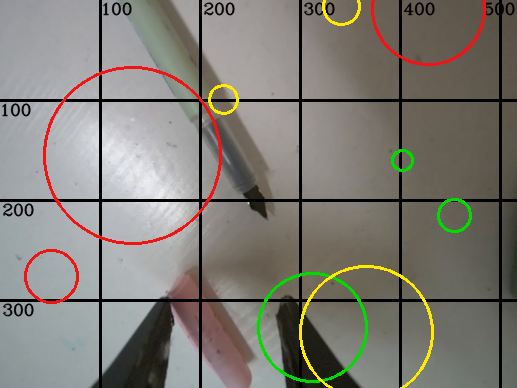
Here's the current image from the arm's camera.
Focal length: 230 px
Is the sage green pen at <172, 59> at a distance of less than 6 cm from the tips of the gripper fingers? No
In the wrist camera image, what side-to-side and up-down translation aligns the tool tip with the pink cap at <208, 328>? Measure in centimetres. 0.6 to the left and 1.2 down
